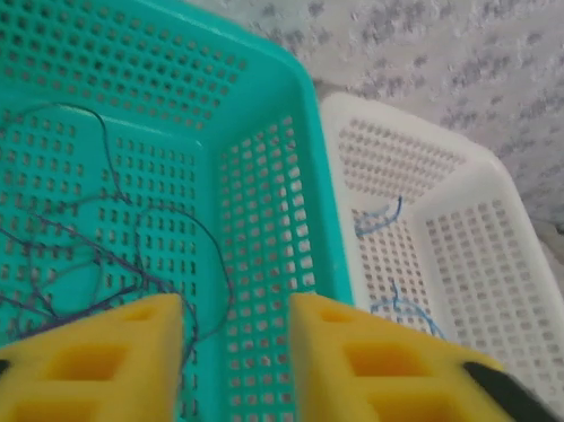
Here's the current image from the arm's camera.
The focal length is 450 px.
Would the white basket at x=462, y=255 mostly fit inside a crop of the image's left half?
no

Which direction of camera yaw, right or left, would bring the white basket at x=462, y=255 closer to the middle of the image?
right

